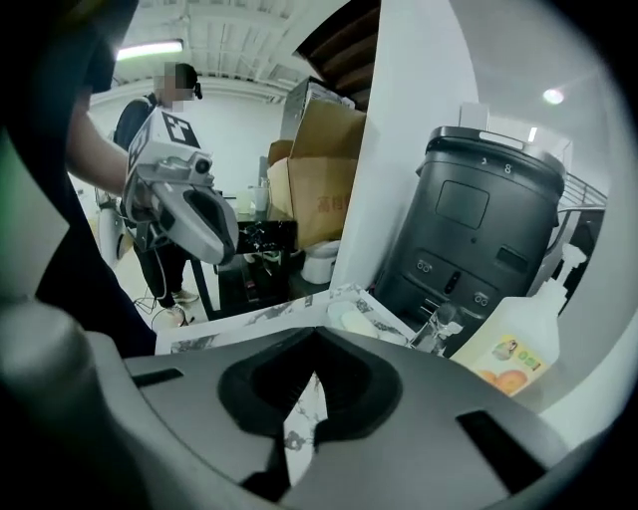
Q1. So how far away from us is pixel <220, 248> in this picture, in centimeters? Format: JSON
A1. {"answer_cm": 11.7}

Q2. Is the separation between pixel <237, 146> and the camera under 100 centimetres? Format: JSON
A2. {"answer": false}

Q3. what is distance of pixel <379, 289> to the camera
(Unit: centimeters) Format: JSON
A3. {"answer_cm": 70.9}

Q4. What depth does the camera see pixel <453, 320> at, in centimeters? Format: JSON
A4. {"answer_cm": 15.3}

Q5. depth check: pixel <258, 134> beyond pixel <346, 165>? Format: JSON
A5. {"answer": true}

Q6. Tell me the distance between the camera and pixel <420, 328>. (Unit: centimeters) Format: JSON
A6. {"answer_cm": 50.5}

